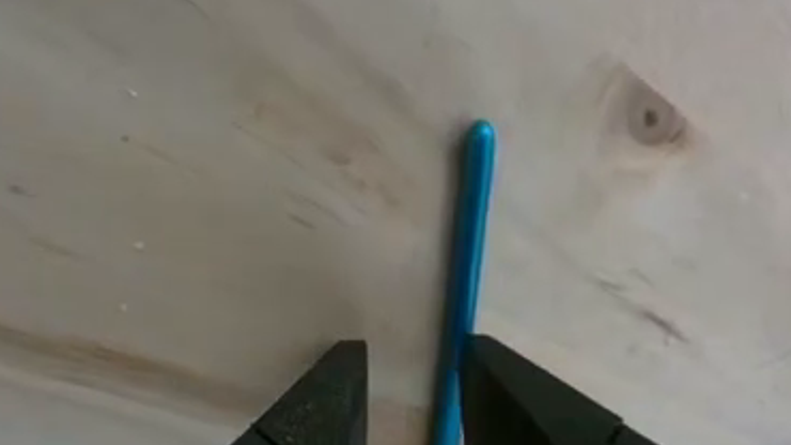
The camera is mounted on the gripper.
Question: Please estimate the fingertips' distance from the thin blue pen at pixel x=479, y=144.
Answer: 36 mm

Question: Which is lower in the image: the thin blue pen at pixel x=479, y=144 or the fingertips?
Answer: the fingertips

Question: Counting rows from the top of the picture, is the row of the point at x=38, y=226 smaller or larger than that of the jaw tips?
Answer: smaller

